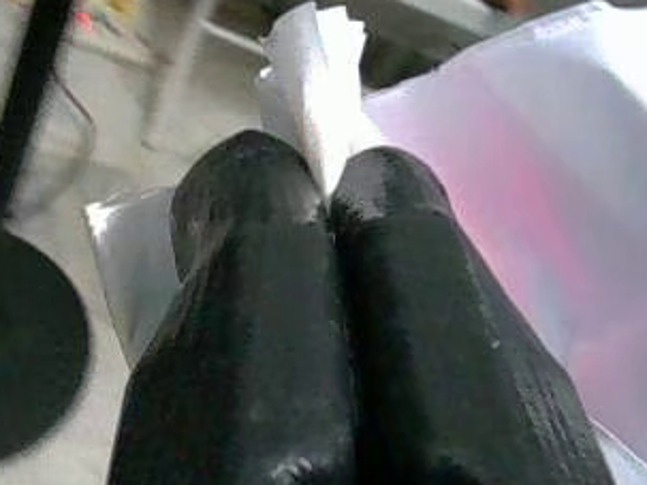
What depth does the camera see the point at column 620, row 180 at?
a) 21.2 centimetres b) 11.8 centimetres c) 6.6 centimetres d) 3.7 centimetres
b) 11.8 centimetres
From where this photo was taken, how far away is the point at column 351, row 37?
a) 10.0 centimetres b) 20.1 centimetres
a) 10.0 centimetres
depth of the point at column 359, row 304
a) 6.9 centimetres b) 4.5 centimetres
a) 6.9 centimetres
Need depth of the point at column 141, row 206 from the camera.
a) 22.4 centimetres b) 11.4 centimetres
b) 11.4 centimetres
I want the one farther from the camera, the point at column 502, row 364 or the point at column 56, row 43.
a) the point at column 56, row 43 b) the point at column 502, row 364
a) the point at column 56, row 43
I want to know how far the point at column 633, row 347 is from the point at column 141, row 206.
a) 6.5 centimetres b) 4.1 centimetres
a) 6.5 centimetres
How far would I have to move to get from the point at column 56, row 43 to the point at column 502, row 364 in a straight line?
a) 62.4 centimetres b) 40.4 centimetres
a) 62.4 centimetres
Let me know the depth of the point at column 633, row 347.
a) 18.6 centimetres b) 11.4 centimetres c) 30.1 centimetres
b) 11.4 centimetres
